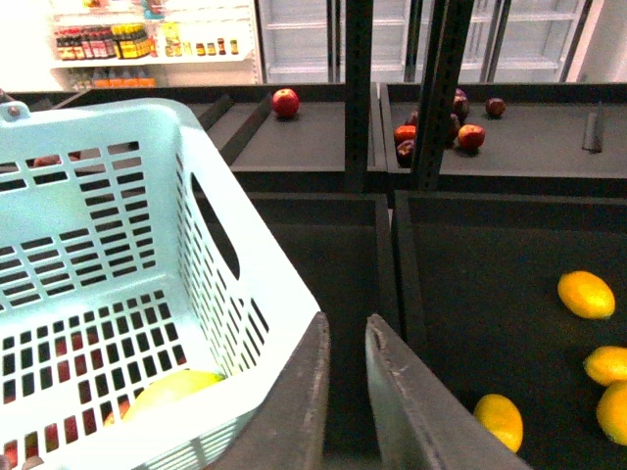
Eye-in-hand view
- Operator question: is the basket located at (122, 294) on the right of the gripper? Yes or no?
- no
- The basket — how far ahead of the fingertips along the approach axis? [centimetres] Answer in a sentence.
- The fingertips would draw level with the basket after a forward move of 23.9 cm.
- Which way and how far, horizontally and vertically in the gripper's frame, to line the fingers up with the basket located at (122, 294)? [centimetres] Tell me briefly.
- You'd move 20.4 cm left and 17.7 cm down.
